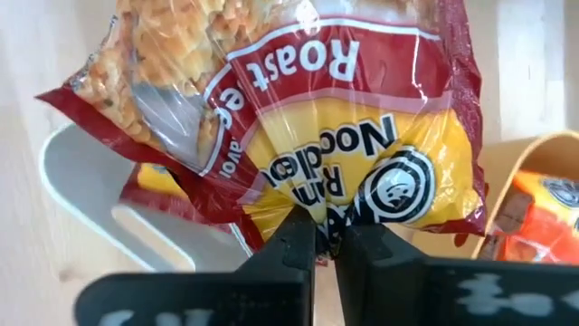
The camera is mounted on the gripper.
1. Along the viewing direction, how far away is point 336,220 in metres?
Around 0.084 metres.
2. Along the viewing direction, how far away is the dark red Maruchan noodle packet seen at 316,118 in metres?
Around 0.084 metres.
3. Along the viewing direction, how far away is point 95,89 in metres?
Around 0.098 metres.
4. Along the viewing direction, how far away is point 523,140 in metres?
Around 0.193 metres.
